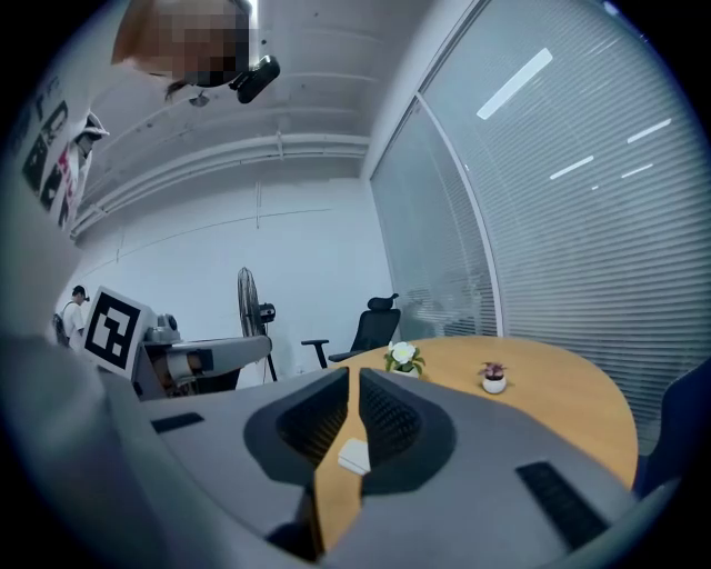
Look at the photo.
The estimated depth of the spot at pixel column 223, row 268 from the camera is 5.1 feet.
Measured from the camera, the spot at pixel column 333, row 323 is 5.6 feet away.
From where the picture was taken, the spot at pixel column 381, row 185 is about 5.2 feet away.
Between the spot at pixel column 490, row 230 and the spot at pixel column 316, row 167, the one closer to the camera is the spot at pixel column 490, row 230.
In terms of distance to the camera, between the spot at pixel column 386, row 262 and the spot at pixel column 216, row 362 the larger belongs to the spot at pixel column 386, row 262.
